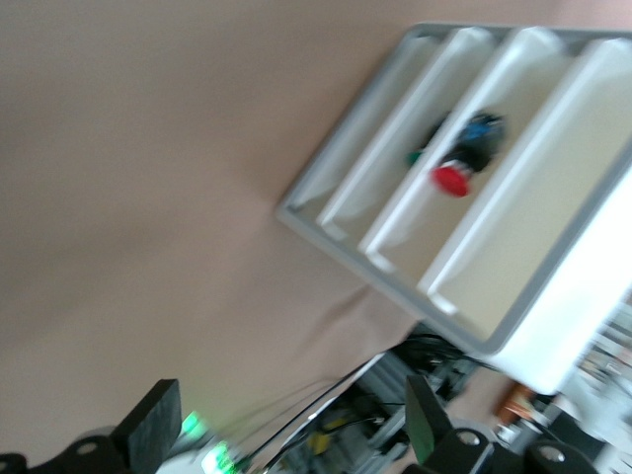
(1) Give me the width of the button at x=453, y=178, please. (in centimeters)
Solution: approx. 2.5 centimeters
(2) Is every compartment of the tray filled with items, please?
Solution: No, some are empty.
(3) How long is it, the button at x=453, y=178 (centimeters)?
Solution: approx. 3.8 centimeters
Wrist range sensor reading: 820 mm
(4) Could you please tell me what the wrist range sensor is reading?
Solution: The wrist range sensor is reading 820 mm.
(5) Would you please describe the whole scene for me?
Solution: A pale divided tray with a grey rim sits on a pinkish-beige surface, holding a couple of small dark items, one with a red cap and one with a bit of green showing. Black gripper parts are visible along the bottom edge, with green lights, cables and some cluttered equipment nearby. The picture is slightly blurry.
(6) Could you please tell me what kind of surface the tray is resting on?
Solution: It rests on a plain, smooth-looking surface of a pinkish-beige colour.
